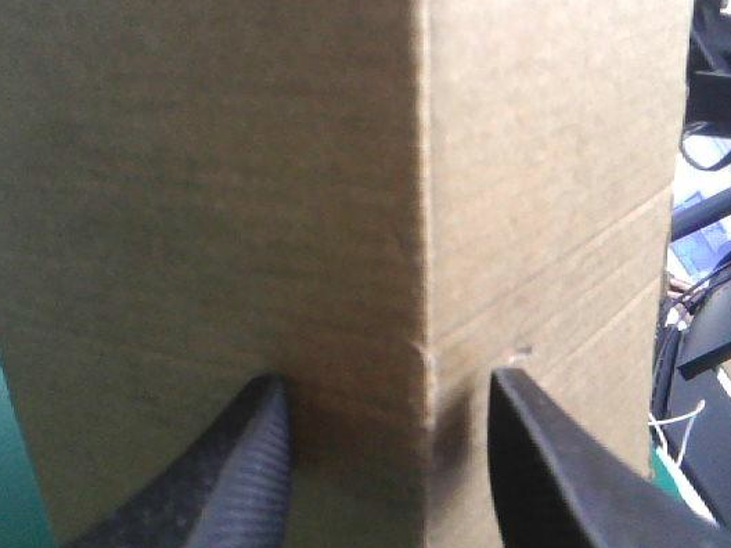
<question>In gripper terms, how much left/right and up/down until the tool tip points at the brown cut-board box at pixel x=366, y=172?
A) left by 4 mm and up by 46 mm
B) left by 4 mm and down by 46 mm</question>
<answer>A) left by 4 mm and up by 46 mm</answer>
